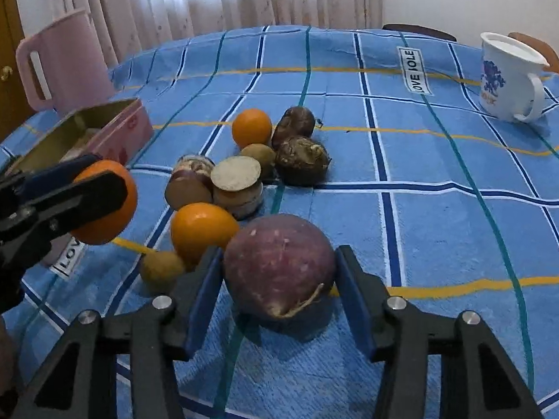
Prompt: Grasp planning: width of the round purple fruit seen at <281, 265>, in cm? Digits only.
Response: 4.7

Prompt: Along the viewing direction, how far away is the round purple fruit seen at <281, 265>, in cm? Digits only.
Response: 9.5

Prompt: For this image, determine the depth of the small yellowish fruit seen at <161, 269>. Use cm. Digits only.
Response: 12.6

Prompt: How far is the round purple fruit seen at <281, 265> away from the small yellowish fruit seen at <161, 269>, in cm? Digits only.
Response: 7.1

